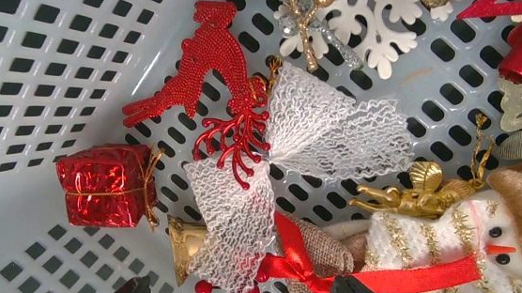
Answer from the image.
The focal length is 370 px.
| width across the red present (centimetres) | 4 |
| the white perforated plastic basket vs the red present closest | white perforated plastic basket |
